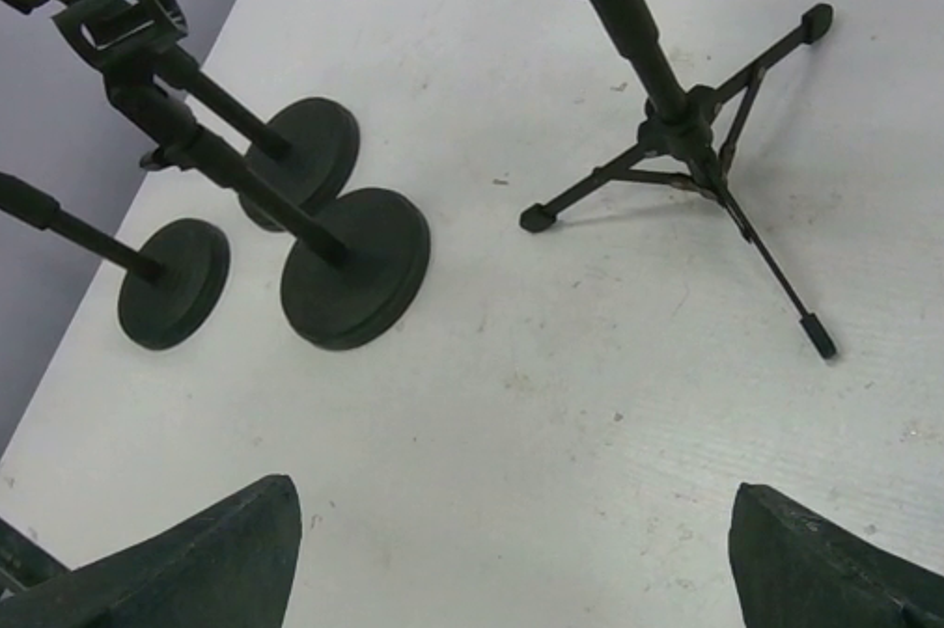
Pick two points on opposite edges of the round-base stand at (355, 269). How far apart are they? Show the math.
Actual span ~ 11.2 cm
Endpoints: (304, 339), (407, 201)
Apparent span = sqrt((407 - 304)**2 + (339 - 201)**2) = 172 px
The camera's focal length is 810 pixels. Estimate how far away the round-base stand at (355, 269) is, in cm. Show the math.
Depth = focal length * actual span / apparent span = 810 * 11.2 / 172 = 52.7 cm
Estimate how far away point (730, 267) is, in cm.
41.4
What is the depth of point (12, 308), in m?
0.708
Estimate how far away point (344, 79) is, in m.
0.630
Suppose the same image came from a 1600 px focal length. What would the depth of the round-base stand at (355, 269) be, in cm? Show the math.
Depth = focal length * actual span / apparent span = 1600 * 11.2 / 172 = 104.2 cm
